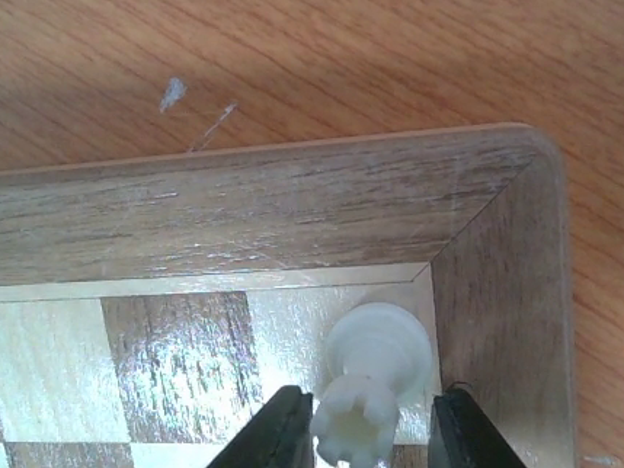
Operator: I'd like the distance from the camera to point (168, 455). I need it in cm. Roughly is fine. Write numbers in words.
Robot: twelve centimetres
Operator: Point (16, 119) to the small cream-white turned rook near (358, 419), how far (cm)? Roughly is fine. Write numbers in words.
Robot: eleven centimetres
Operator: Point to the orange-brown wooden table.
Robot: (515, 0)
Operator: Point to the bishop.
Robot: not in view
